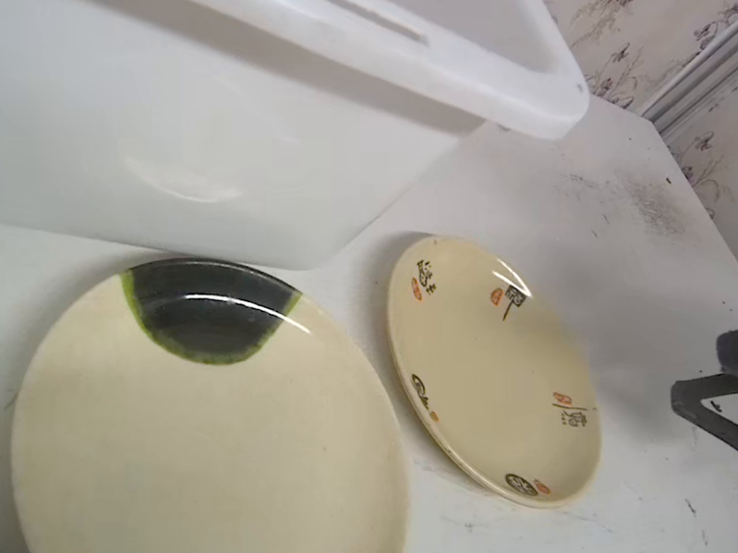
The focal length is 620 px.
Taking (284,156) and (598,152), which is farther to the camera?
(598,152)

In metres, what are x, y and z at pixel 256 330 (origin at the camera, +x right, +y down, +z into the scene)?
(-0.049, 0.022, 0.265)

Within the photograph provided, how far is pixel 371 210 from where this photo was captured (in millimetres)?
265

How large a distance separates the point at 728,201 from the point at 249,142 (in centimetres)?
78.9

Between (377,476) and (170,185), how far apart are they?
13.7cm

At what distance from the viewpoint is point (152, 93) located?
0.184 m

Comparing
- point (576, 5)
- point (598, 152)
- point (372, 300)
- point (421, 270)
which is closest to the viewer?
point (372, 300)

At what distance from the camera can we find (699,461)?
0.438m

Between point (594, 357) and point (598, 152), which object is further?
point (598, 152)

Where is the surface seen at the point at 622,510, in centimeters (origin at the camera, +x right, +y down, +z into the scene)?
(14.5, 12.7, 35.9)

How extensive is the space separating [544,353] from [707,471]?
15.7cm

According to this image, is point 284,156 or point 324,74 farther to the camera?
point 284,156

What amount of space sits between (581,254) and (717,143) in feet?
1.503

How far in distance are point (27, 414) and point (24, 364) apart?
0.030 metres

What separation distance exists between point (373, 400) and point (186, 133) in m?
0.133

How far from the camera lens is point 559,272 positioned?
0.468 m

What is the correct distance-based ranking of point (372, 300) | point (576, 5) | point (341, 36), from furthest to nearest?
point (576, 5) > point (372, 300) > point (341, 36)

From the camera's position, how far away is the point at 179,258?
0.817ft

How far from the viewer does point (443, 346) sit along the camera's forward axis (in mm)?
344

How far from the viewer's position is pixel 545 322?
408 mm

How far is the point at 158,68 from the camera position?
0.575ft

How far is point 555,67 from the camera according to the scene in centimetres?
22.9

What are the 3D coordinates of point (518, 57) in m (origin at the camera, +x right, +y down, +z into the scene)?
(0.057, -0.078, 0.243)
